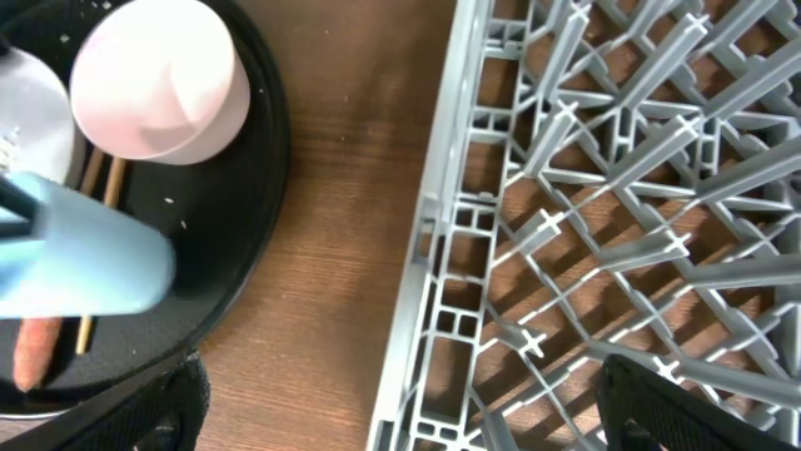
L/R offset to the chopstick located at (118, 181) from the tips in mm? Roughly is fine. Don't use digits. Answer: two hundred thirteen millimetres to the left
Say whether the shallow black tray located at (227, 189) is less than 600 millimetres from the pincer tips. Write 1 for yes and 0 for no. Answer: 1
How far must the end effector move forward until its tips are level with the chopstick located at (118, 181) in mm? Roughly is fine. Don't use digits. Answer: two hundred nineteen millimetres
